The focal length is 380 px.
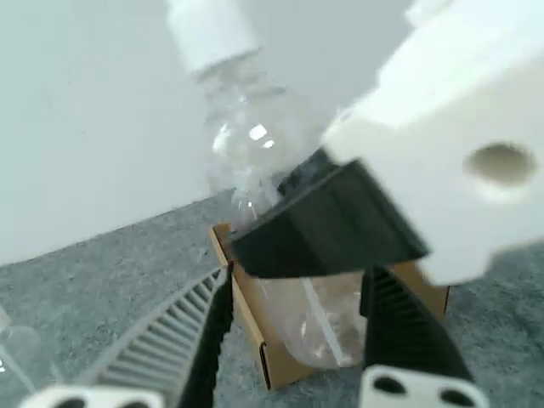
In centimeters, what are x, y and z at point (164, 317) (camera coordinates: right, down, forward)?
(-2.6, 2.7, 9.6)

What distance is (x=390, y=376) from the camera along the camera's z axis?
0.249 feet

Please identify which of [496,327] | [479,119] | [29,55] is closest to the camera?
[479,119]

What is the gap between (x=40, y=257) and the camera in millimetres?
453

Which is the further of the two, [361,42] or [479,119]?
[361,42]

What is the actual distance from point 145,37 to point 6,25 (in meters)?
0.13

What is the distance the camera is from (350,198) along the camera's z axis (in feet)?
0.27

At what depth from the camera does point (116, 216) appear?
49.0 cm

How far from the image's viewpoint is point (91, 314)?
368mm

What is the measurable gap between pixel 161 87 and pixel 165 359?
408 millimetres

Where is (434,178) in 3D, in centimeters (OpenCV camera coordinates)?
(3.0, -0.5, 7.1)

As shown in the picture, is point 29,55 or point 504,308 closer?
point 504,308

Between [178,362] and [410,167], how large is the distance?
0.06 meters

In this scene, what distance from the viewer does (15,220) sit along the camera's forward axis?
454mm

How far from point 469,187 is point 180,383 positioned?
6.5 centimetres

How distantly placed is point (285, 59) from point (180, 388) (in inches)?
18.02

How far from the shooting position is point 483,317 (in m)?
0.27

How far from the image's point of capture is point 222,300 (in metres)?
0.11

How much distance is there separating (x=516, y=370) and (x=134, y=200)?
16.79 inches

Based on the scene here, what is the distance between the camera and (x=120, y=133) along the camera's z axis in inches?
17.59

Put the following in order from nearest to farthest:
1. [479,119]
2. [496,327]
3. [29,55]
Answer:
[479,119]
[496,327]
[29,55]

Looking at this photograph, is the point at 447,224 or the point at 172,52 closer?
the point at 447,224

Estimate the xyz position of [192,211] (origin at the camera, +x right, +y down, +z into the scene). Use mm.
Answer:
(-97, 5, 478)
